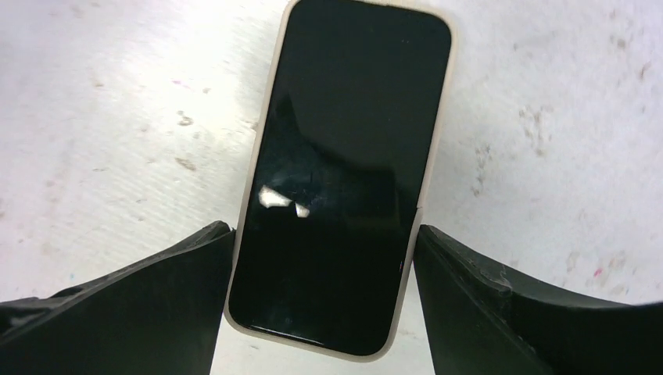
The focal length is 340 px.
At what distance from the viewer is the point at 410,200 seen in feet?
0.442

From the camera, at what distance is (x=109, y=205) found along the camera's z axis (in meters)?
0.190

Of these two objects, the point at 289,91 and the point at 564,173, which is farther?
the point at 564,173

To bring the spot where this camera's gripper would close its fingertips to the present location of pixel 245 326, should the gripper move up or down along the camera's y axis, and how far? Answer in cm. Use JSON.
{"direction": "down", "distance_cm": 3.9}

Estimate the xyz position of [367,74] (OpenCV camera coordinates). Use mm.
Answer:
(15, -44, 134)

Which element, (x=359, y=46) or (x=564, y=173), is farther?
(x=564, y=173)

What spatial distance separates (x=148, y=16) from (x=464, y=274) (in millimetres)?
170

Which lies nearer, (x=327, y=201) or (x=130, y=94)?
(x=327, y=201)

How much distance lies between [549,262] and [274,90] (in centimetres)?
18.9

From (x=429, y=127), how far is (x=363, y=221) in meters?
0.045

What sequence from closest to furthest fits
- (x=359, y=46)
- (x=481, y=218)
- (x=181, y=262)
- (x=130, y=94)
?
(x=181, y=262), (x=359, y=46), (x=130, y=94), (x=481, y=218)

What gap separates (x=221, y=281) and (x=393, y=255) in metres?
0.066

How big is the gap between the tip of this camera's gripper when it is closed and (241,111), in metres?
0.073

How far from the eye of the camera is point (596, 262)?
0.204m

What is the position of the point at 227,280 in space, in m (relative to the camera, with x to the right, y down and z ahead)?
(-0.039, 0.036, 0.130)

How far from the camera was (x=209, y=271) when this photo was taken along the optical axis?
0.363ft

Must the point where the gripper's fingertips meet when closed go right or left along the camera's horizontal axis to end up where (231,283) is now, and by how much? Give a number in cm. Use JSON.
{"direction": "left", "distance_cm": 3.6}

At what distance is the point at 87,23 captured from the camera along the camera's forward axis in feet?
0.511

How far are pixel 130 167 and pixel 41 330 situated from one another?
0.150 metres

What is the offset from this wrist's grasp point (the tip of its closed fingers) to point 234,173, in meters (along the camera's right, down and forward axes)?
(-0.048, -0.026, 0.034)

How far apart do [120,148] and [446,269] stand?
17.1 cm

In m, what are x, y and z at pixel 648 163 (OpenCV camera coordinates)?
(0.173, -0.013, 0.181)

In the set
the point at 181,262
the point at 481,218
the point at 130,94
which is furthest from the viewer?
the point at 481,218

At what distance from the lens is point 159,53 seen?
161 millimetres

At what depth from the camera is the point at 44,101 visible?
169 mm

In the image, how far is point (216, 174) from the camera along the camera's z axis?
0.601ft

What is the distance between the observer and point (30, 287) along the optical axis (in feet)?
0.692
